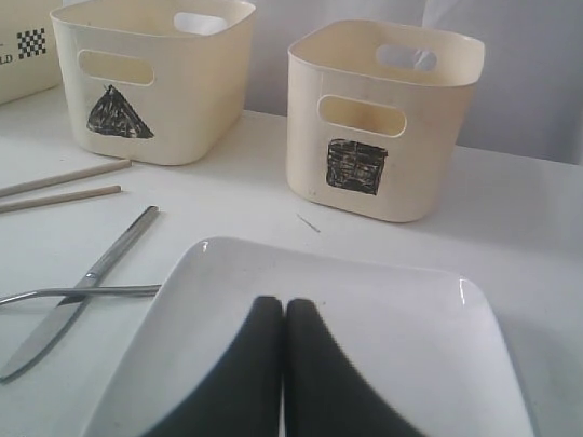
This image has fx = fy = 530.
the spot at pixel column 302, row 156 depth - 520 mm
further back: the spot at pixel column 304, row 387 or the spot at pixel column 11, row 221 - The spot at pixel column 11, row 221
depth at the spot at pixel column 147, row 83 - 578 mm
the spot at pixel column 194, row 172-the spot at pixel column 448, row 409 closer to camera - The spot at pixel column 448, row 409
